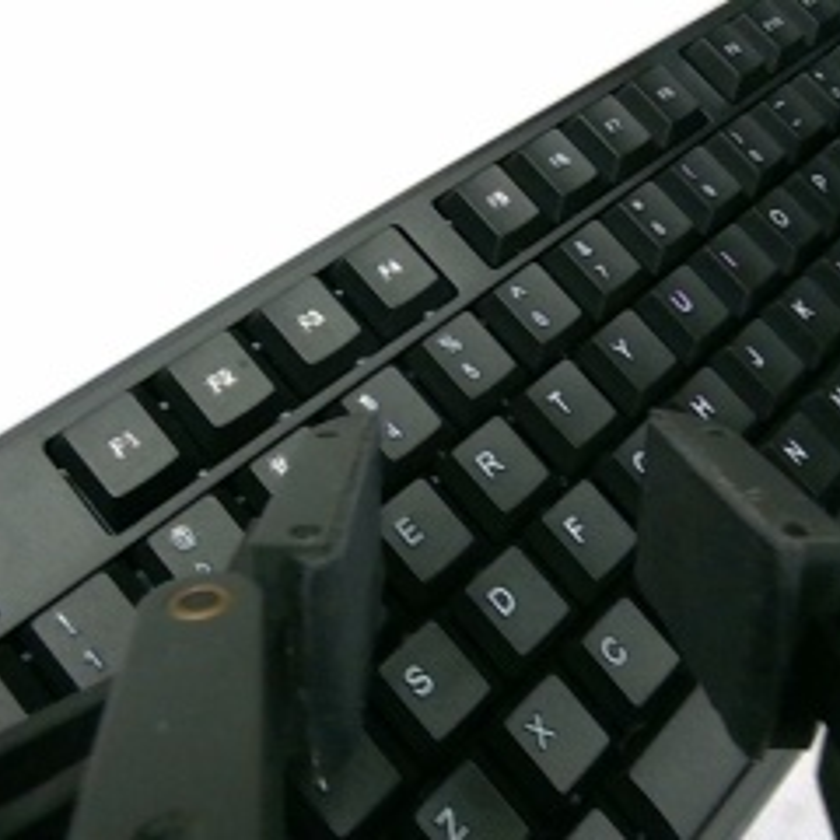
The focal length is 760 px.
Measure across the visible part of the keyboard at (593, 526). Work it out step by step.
Actual span ~ 12.7 cm
Endpoints: (399, 201), (757, 798)
Span in pixels = sqrt((757 - 399)**2 + (798 - 201)**2) = 696 px
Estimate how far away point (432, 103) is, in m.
0.192
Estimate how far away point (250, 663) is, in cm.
6.0
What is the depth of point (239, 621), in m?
0.065
